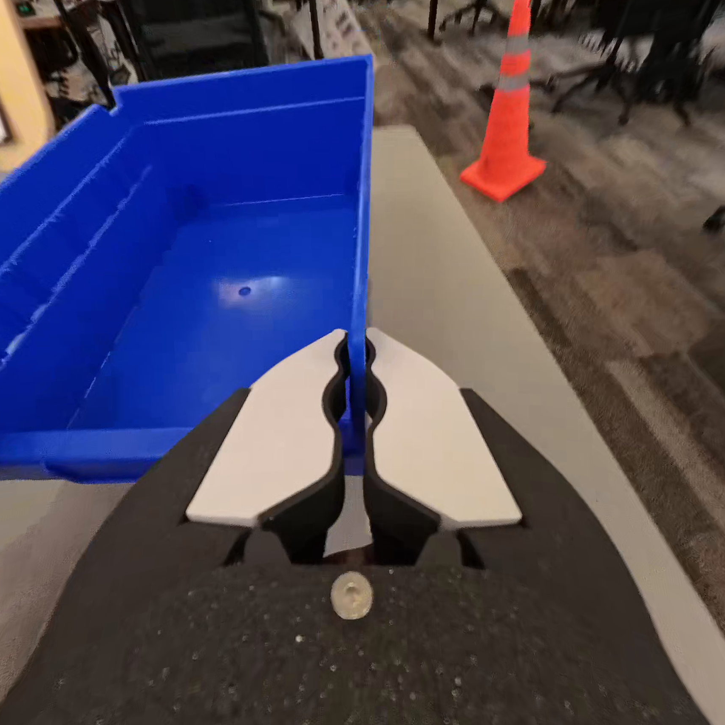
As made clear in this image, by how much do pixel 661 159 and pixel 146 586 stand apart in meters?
2.697

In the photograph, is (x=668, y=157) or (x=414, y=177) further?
(x=668, y=157)

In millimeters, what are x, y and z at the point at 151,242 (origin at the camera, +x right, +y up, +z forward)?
(-182, 104, 289)

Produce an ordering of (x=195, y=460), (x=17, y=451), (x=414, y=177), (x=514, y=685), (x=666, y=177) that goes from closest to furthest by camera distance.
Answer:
(x=514, y=685) → (x=195, y=460) → (x=17, y=451) → (x=414, y=177) → (x=666, y=177)

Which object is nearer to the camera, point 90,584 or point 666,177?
point 90,584

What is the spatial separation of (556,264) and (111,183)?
60.77 inches

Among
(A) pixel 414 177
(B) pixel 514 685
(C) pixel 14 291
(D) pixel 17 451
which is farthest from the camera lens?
(A) pixel 414 177

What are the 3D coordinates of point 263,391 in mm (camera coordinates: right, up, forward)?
(-27, -8, 93)

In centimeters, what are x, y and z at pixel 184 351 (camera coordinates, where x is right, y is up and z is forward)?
(-12.6, 0.8, 23.9)

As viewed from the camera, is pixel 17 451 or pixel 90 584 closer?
pixel 90 584

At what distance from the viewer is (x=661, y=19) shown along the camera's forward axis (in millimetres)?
1866

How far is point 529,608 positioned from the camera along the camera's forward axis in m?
0.049

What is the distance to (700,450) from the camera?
3.143 ft

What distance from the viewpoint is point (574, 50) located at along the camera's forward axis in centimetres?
297.1

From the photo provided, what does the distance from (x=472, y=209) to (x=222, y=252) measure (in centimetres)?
163.6

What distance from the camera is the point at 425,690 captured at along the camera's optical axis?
4.2 cm

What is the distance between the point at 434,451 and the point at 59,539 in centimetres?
28.6

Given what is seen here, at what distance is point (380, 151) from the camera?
21.27 inches

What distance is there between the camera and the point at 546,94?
2.452 metres

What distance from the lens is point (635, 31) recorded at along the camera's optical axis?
1.892 metres

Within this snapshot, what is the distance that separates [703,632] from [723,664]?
13 millimetres

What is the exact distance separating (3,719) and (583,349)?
137.1 centimetres

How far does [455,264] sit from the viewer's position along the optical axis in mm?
377
